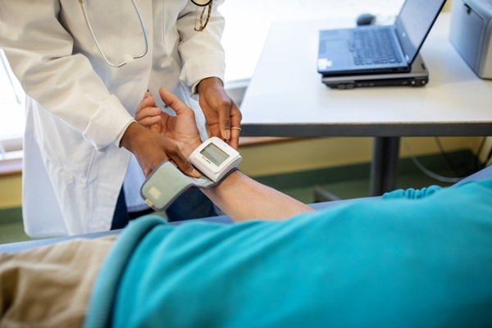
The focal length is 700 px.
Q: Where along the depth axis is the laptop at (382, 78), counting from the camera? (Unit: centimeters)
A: 200.5
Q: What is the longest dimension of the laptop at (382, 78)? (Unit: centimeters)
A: 30.9
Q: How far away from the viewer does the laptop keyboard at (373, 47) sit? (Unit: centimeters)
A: 214.1
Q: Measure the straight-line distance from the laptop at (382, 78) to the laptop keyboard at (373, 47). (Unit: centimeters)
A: 17.7
